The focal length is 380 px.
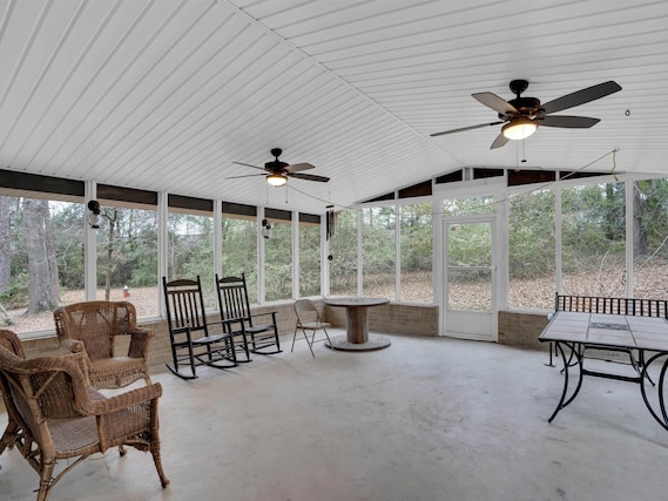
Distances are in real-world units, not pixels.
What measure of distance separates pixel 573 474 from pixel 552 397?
4.95 ft

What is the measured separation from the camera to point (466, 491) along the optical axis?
7.66 ft

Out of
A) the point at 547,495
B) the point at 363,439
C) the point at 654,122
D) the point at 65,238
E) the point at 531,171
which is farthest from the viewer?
the point at 531,171

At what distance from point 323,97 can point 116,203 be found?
10.6 feet

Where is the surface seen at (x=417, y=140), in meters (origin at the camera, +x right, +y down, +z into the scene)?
(1.18, -1.56, 5.34)

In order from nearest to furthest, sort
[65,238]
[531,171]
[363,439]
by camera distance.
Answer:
[363,439]
[65,238]
[531,171]

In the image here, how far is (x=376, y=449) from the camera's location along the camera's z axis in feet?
9.28

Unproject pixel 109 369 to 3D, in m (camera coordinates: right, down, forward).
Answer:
(-2.08, 1.10, 3.48)

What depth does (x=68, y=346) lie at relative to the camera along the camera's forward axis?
10.8 feet

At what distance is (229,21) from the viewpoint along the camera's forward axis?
264 cm

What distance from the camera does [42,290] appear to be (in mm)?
4433

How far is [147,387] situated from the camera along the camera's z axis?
2309 mm

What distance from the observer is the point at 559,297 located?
5441 millimetres

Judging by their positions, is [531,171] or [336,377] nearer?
[336,377]

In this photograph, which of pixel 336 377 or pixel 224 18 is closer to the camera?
pixel 224 18

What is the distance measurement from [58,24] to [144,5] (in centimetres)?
56

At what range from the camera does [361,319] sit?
6193 mm

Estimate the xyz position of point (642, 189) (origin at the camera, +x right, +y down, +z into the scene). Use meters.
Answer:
(4.37, -0.86, 5.35)

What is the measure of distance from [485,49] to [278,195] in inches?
172

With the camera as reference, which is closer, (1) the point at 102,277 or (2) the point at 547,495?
(2) the point at 547,495

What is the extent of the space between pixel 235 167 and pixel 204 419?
125 inches

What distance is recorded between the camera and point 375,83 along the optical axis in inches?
144

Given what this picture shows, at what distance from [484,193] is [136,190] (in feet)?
18.2
